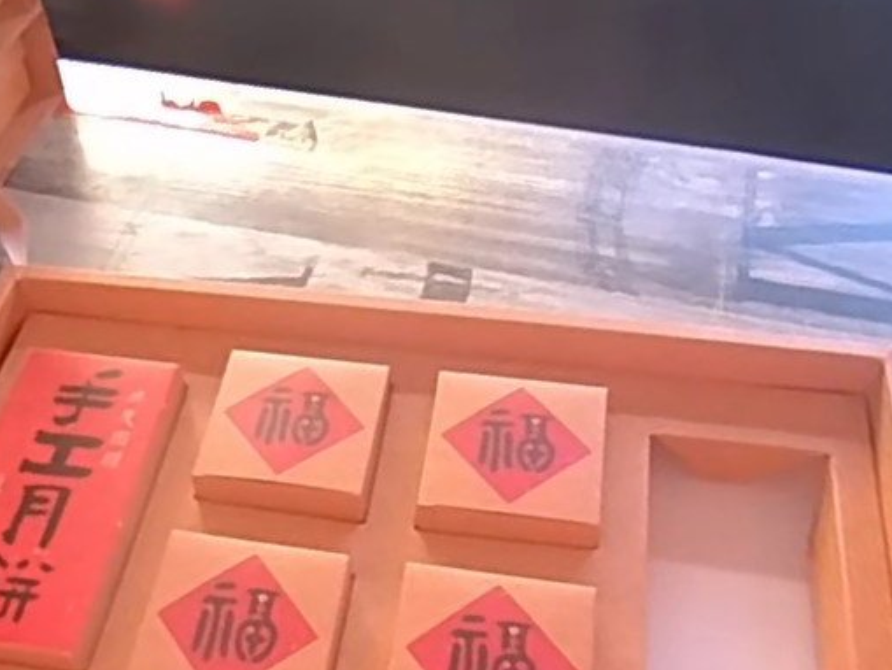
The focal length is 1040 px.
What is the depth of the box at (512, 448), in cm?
50.9
